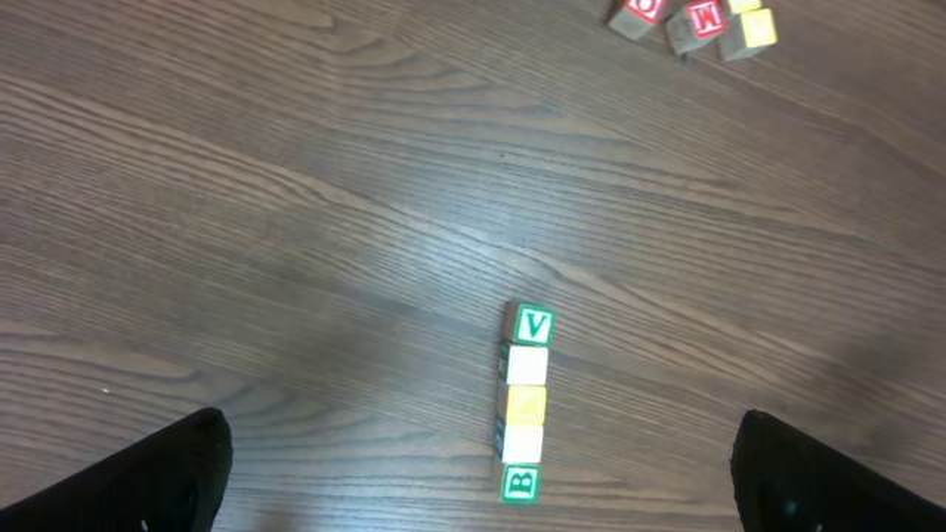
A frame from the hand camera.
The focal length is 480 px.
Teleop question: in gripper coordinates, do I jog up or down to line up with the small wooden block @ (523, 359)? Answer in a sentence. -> For pointing at the small wooden block @ (523, 359), the required vertical shift in gripper coordinates is down.
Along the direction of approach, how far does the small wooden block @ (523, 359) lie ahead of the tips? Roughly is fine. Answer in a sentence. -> The approach depth from the fingertips to the small wooden block @ (523, 359) is about 23 centimeters.
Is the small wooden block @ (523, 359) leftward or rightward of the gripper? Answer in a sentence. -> Aligning the TCP with the small wooden block @ (523, 359) requires a shift to the right.
